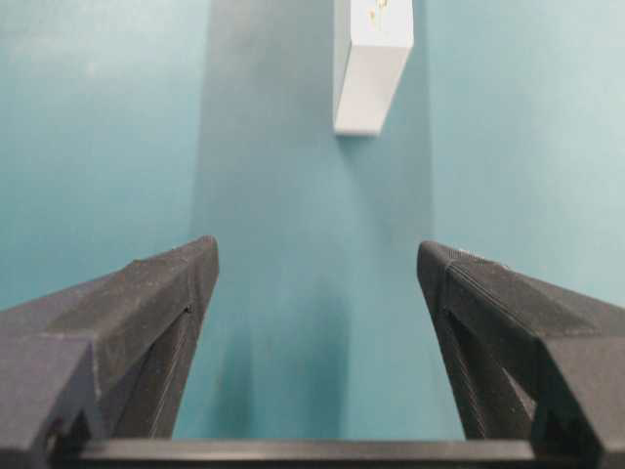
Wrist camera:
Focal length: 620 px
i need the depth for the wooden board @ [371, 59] Around 159 mm.
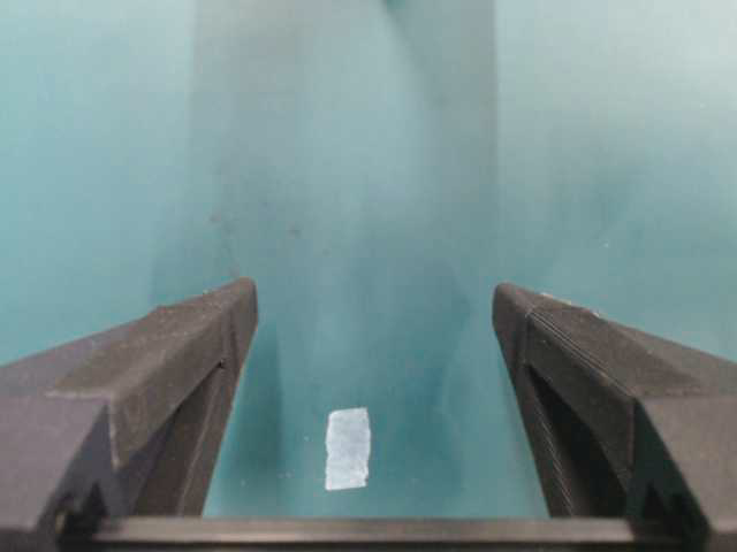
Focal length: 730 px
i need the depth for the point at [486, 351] Around 178 mm.
